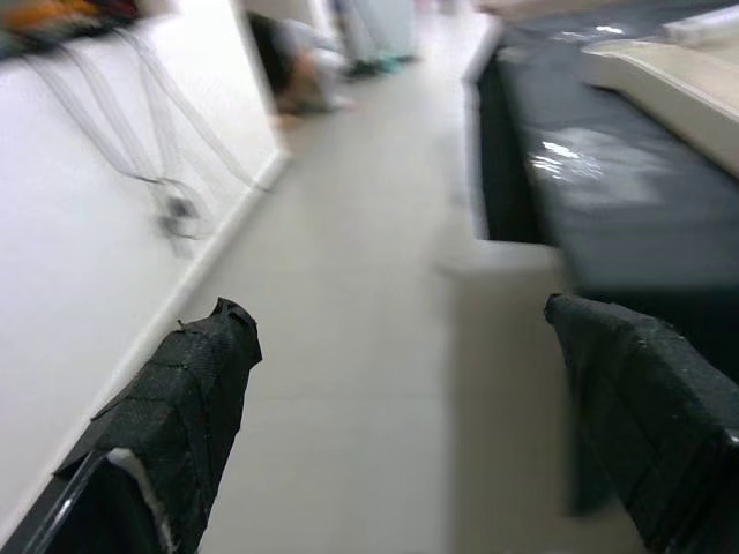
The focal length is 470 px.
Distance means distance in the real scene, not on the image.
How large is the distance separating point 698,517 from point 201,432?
7.3 cm

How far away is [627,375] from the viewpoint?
7.7 centimetres

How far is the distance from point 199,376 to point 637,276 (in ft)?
0.850

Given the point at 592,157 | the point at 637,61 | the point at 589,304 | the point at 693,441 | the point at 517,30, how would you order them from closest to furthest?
the point at 693,441, the point at 589,304, the point at 592,157, the point at 637,61, the point at 517,30

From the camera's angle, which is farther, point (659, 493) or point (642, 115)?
point (642, 115)

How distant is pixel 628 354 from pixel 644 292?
0.689 feet

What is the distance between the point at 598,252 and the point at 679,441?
248mm

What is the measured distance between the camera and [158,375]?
74mm

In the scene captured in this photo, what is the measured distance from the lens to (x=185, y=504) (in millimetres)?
71

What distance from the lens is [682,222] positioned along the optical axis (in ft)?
0.953

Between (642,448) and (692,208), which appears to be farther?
(692,208)

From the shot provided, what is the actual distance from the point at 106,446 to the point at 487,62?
967 mm

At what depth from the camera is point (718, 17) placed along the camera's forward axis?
1.618ft

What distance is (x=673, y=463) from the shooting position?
0.219 ft

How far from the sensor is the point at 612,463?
0.081m

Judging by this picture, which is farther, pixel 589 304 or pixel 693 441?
pixel 589 304

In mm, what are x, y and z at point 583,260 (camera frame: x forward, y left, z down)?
(290, -130, -12)

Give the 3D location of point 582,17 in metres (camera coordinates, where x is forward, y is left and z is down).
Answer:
(0.767, -0.343, -0.431)

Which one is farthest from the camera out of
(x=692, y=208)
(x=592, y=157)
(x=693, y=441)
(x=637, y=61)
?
(x=637, y=61)

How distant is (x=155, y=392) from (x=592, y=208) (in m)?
0.326

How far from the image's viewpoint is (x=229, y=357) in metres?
0.086

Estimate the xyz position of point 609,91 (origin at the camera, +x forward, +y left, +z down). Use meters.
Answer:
(0.501, -0.252, -0.202)

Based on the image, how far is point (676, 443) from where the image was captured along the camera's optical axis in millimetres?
66
